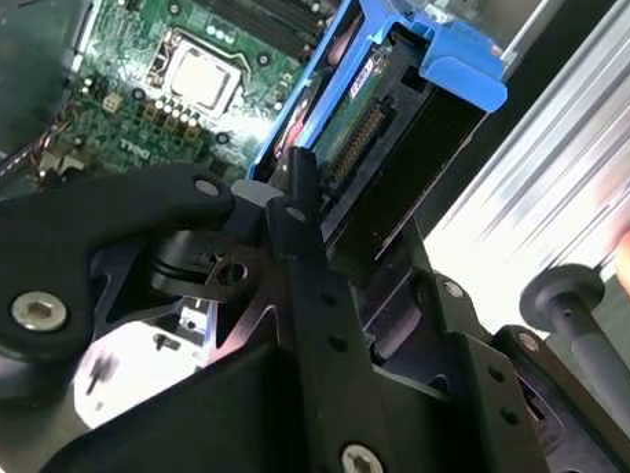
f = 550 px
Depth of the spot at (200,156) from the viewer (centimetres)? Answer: approx. 46.0 cm
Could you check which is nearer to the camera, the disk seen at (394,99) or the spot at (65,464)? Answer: the spot at (65,464)
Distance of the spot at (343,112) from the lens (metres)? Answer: approx. 0.142 m
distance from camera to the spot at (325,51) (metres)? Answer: approx. 0.179 m
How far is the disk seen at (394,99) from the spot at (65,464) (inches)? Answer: approx. 4.0 in
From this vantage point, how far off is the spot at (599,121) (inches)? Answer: approx. 17.9 in
